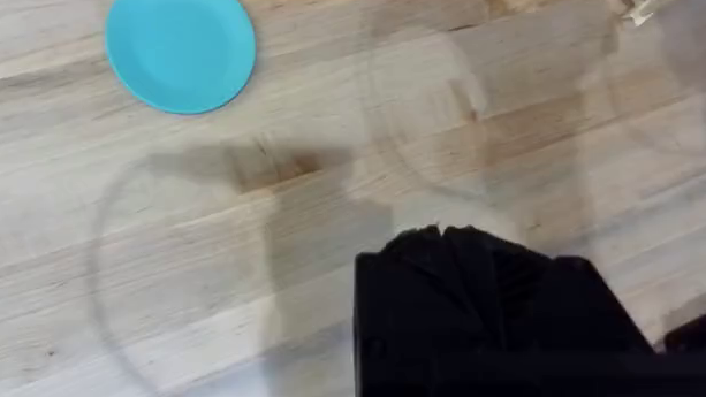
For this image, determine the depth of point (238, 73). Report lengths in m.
0.352 meters
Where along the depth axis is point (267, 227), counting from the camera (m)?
0.365 meters
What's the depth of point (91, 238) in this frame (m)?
0.331 meters
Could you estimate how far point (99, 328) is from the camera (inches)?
13.1 inches
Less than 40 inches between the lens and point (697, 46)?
yes
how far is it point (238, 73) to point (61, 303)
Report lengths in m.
0.233 meters
